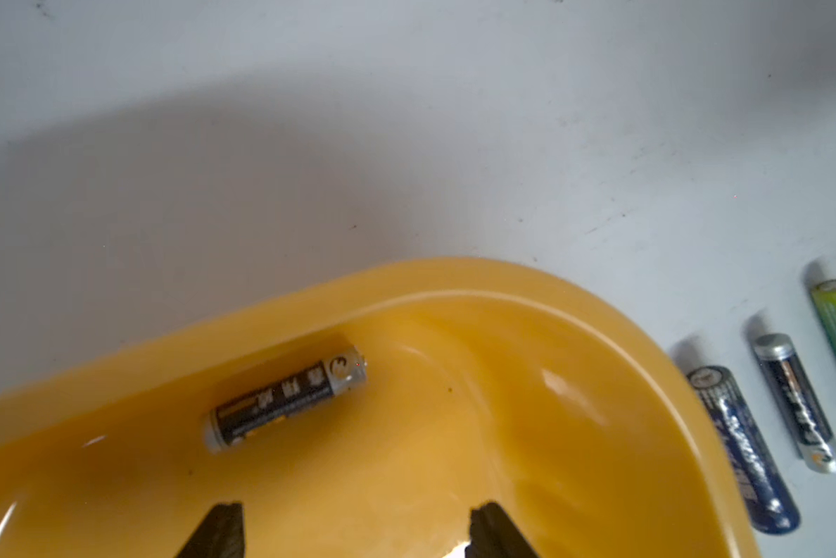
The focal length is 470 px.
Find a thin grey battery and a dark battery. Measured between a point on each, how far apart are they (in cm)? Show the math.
Thin grey battery: at (789, 384), depth ≈ 15.0 cm
Dark battery: at (770, 504), depth ≈ 14.5 cm
Gap in the image plane ≈ 3.5 cm
Depth gap = 15.0 − 14.5 = 0.5 cm
Total distance = √(gap in the image plane² + depth gap²) = √(3.5² + 0.5²) = 3.5 cm
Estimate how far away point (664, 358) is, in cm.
7.8
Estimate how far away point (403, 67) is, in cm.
13.9
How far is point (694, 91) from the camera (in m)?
0.155
